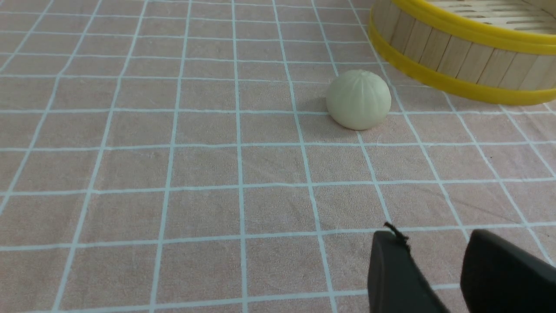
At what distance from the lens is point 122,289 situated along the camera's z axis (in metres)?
0.209

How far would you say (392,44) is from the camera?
1.280 feet

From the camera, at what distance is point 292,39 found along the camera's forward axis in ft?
1.346

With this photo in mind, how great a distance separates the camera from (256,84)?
1.144 feet

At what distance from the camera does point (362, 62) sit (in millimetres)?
391

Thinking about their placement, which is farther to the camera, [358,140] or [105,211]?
[358,140]

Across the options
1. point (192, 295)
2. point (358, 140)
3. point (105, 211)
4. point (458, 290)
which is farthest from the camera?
point (358, 140)

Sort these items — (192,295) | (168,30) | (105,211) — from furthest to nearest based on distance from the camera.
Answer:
(168,30), (105,211), (192,295)

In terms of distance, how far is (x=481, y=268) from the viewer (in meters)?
0.103

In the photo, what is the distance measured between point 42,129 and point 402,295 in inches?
11.32

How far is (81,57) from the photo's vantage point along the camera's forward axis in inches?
13.84

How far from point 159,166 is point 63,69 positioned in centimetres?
14.6

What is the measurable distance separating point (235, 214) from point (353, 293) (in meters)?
0.086

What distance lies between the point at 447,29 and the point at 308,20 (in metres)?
0.160

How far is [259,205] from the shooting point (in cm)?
25.6

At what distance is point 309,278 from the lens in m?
0.223

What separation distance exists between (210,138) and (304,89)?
0.338 ft

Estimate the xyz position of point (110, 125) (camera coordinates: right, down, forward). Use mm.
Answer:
(-127, -27, 295)

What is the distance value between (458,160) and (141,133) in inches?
9.48

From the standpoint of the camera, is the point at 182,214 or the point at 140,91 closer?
the point at 182,214

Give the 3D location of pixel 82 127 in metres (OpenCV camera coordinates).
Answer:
(-0.147, -0.025, 0.291)

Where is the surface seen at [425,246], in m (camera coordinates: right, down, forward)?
(0.090, 0.053, 0.245)

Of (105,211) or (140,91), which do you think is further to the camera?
(140,91)
